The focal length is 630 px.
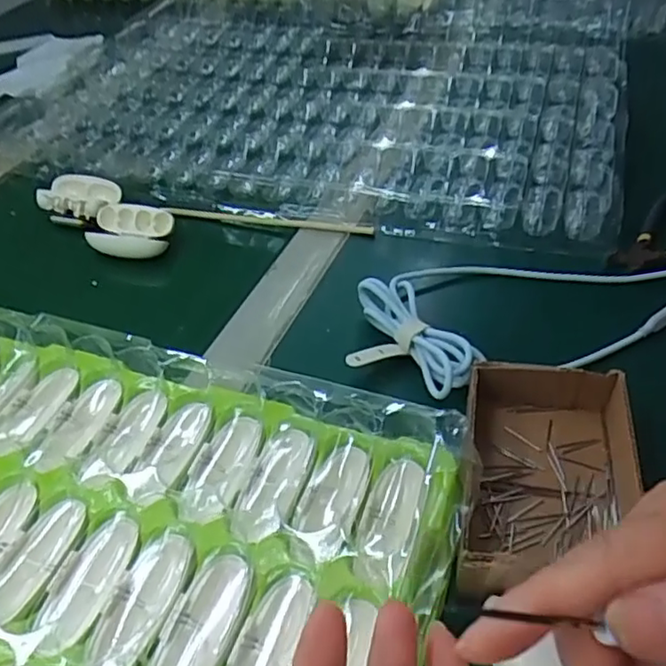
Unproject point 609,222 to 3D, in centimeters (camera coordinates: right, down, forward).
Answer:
(20.2, -8.1, 45.8)

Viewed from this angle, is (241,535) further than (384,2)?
No

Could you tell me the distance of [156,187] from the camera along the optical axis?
0.552 m

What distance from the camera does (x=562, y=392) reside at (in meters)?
0.351

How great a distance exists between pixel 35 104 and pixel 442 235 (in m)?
0.439

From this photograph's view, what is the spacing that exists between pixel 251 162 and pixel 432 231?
195 millimetres

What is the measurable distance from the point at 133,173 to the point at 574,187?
1.245ft

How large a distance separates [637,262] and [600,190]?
8.2cm

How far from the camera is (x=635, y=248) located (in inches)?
17.97

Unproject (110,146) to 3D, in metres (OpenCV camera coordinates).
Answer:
(-0.213, -0.179, 0.605)

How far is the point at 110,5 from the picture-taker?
2.995 feet

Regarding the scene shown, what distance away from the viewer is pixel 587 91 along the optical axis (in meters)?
0.622

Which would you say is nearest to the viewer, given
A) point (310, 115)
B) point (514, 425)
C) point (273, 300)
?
point (514, 425)

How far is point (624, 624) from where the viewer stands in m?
0.155

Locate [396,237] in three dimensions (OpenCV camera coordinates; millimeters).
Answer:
(50, -75, 493)

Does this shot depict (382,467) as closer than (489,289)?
Yes

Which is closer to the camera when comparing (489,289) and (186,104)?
(489,289)

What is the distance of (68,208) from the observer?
527 millimetres

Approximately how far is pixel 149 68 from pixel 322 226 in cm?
38.1

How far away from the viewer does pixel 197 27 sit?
2.605 ft

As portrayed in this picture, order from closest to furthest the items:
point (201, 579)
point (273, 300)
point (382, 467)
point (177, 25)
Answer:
1. point (201, 579)
2. point (382, 467)
3. point (273, 300)
4. point (177, 25)

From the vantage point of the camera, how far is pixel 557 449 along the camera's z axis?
34.3 cm

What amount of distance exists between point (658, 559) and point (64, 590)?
252mm
